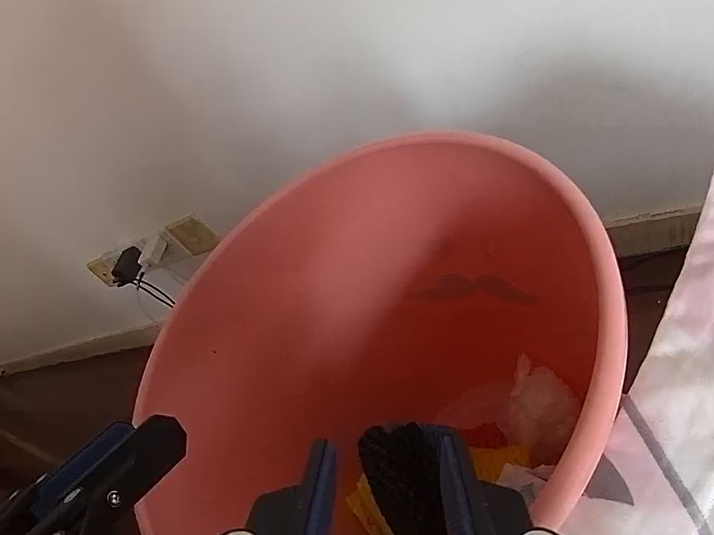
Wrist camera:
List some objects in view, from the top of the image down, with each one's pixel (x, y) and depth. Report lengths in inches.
wall power socket: [184, 239], 34.6 in
black power plug: [126, 268], 34.6 in

